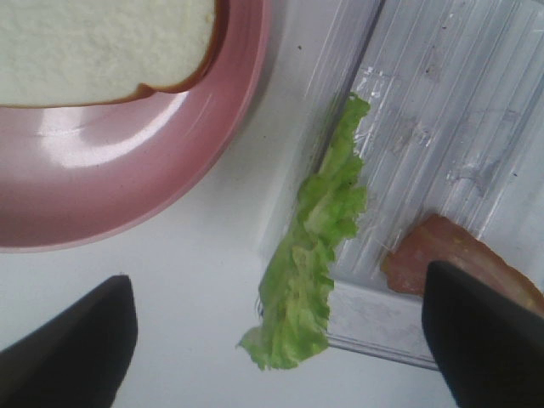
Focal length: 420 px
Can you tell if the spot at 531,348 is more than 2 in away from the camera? Yep
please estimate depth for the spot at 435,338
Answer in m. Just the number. 0.113
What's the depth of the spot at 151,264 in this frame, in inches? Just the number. 8.9
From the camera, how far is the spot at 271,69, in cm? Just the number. 20.4
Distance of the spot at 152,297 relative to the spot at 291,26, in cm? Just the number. 15.7
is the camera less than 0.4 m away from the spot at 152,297 Yep
